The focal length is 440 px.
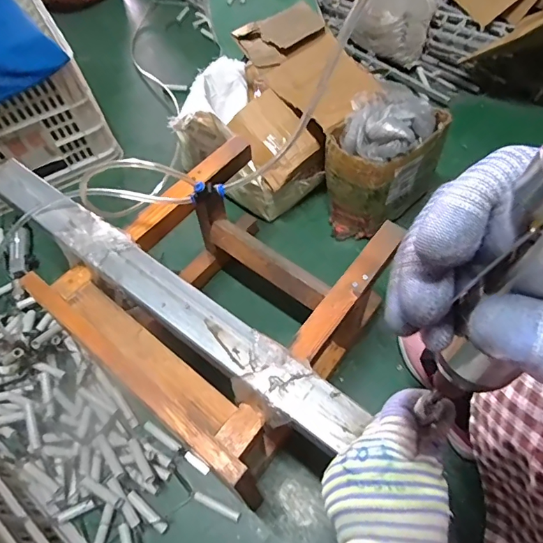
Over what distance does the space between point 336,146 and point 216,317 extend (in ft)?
1.446

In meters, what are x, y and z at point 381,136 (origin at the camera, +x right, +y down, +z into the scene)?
(0.196, -0.241, 0.764)

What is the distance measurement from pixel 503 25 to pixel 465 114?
0.363m

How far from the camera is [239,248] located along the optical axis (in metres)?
0.795

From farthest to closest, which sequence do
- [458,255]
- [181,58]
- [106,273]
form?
1. [181,58]
2. [106,273]
3. [458,255]

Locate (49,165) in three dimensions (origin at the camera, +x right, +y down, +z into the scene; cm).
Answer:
(-52.2, -25.2, 105.1)

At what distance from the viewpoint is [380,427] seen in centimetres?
31.0

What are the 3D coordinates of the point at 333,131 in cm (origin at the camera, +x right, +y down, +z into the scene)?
(12.2, -27.4, 84.4)

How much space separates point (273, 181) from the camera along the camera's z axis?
0.889 metres

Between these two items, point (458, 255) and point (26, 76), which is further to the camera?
point (26, 76)

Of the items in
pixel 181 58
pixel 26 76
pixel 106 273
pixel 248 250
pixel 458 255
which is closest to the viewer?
pixel 458 255

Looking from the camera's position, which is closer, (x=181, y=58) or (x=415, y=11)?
(x=415, y=11)

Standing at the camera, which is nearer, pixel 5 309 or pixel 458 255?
pixel 458 255

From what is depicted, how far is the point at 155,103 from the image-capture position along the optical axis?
1255mm

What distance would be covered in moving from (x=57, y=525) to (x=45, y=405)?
0.607 feet

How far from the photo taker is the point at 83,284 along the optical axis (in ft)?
2.086

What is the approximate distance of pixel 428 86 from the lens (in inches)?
46.34

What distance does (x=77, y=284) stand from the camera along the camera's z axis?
63.2 centimetres

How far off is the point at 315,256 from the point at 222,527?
0.514 metres

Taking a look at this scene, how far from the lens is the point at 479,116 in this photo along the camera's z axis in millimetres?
1086

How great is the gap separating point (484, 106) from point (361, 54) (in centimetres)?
38.0

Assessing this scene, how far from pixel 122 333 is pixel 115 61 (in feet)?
3.705

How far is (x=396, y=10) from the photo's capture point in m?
1.151
